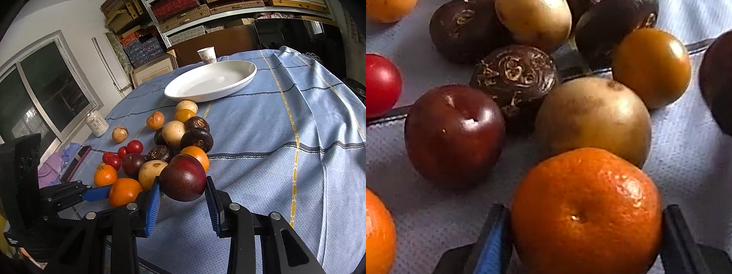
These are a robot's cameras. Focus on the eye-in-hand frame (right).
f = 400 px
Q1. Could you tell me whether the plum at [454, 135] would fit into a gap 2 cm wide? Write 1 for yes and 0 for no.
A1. 0

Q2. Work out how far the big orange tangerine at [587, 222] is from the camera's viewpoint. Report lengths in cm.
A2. That's 10 cm.

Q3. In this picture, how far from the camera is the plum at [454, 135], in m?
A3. 0.14 m or so.

